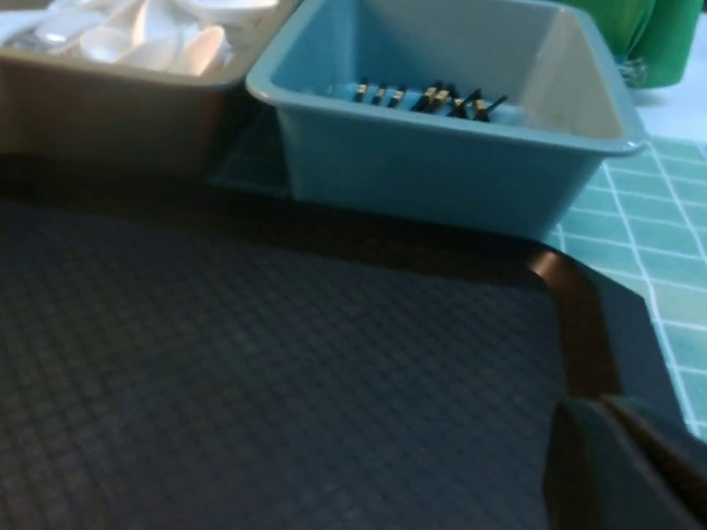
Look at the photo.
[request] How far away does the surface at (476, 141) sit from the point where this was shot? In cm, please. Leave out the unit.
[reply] 36.4
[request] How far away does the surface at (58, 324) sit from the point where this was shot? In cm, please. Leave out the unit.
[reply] 32.3
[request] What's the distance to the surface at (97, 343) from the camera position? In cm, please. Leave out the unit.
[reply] 31.5
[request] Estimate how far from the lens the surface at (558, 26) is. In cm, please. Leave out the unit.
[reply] 56.7
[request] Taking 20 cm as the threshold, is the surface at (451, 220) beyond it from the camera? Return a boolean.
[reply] True
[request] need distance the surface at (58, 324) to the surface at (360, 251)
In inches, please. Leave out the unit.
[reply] 6.7
